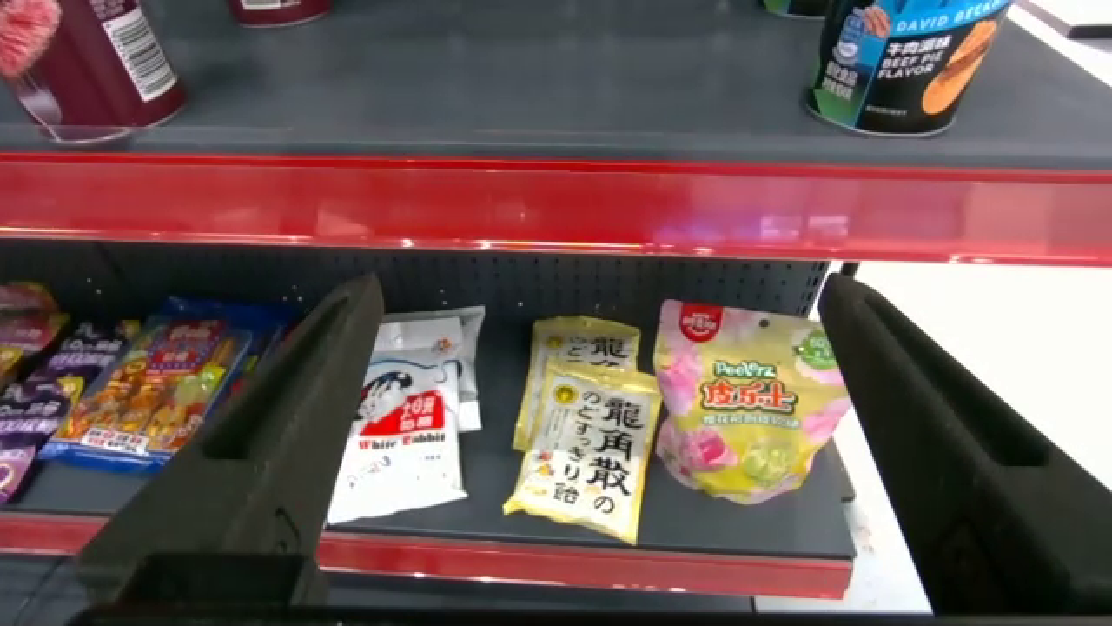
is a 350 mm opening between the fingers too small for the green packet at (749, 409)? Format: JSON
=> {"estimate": false}
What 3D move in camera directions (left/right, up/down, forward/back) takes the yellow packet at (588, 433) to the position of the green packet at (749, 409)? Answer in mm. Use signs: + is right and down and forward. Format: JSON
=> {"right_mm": 140, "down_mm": -41, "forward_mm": -90}
